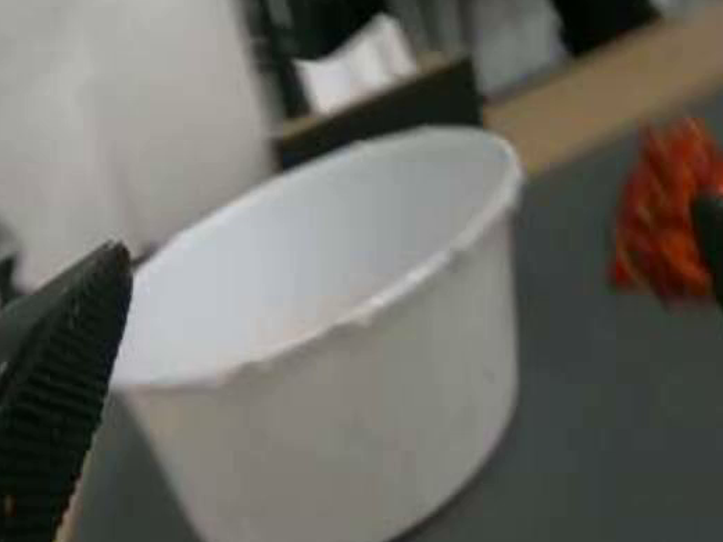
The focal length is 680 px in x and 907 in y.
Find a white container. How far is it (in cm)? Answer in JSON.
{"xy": [315, 372], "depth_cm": 27.0}
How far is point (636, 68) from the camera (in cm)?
77.8
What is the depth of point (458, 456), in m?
0.298
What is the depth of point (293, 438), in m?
0.280
